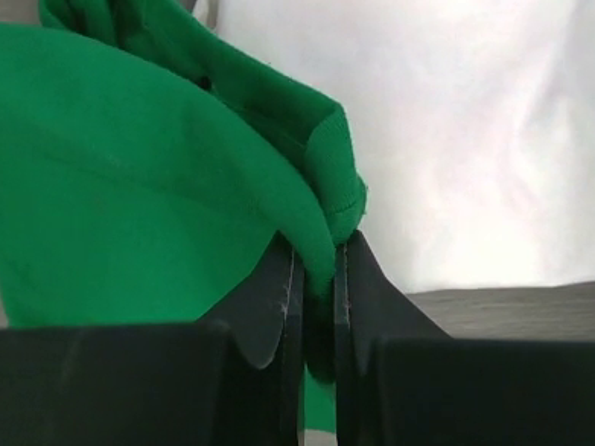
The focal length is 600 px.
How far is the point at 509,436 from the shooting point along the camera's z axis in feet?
0.104

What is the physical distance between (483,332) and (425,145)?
132mm

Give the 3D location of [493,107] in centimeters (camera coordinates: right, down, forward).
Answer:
(11.8, -6.9, 34.6)

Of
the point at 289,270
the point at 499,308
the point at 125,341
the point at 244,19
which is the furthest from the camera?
the point at 499,308

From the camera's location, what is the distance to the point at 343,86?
32.5 cm

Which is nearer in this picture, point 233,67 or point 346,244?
point 346,244

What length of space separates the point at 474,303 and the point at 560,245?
0.065 meters

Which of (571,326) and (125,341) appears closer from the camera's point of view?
(125,341)

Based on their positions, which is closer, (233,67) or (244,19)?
(233,67)

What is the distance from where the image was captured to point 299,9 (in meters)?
0.317

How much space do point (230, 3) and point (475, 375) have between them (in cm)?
30.2

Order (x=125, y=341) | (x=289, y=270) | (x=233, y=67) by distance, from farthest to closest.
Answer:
1. (x=233, y=67)
2. (x=289, y=270)
3. (x=125, y=341)

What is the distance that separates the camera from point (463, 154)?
1.121 ft

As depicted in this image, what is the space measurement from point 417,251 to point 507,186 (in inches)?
2.68

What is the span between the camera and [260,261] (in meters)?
0.118

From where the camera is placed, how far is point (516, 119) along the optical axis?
1.144 ft

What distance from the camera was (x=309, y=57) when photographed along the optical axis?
0.320m

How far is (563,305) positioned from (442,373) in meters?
0.397

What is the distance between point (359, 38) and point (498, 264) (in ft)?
0.511

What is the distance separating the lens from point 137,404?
36 mm

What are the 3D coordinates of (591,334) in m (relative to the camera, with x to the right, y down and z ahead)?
(0.199, 0.075, 0.399)

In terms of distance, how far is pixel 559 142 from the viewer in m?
0.353

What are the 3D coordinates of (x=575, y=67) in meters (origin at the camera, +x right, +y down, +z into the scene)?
(0.174, -0.097, 0.354)
